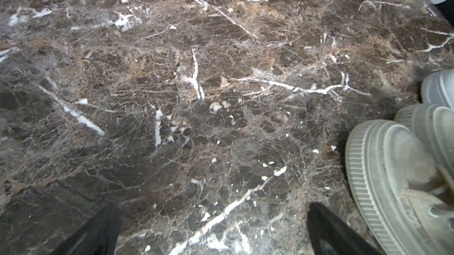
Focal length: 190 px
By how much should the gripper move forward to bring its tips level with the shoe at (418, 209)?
62 millimeters.
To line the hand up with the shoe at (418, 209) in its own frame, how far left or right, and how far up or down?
Right 206 millimeters; down 85 millimeters.
